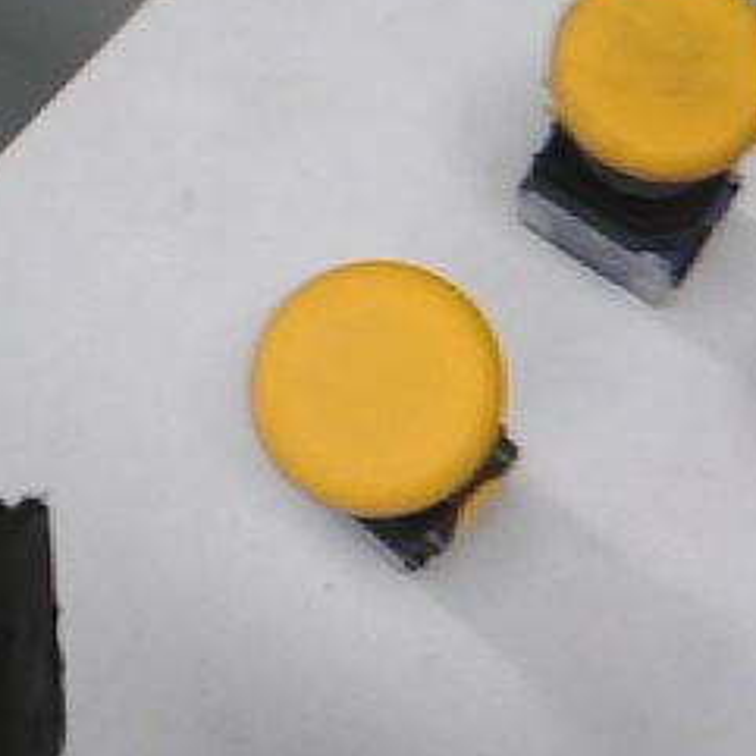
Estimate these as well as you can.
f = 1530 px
The yellow button located at (378, 384) is roughly 4 centimeters across.
In this image, the depth of the yellow button located at (378, 384) is roughly 23 centimeters.
